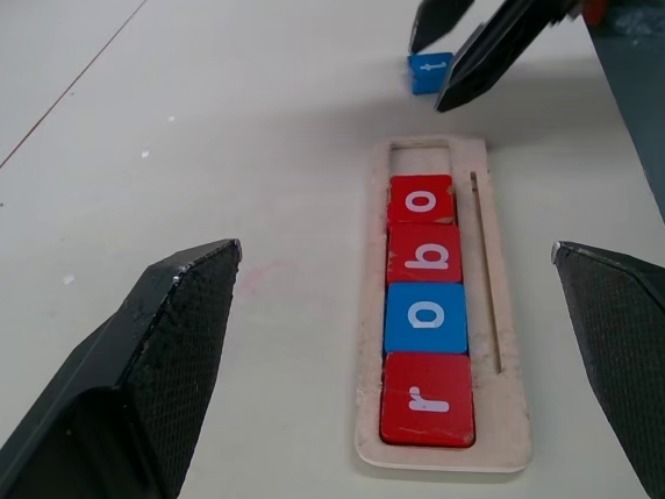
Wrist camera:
> Let's figure out how wide the wooden tray at [501, 449] is. I need it in mm. A rough figure will do.
57 millimetres
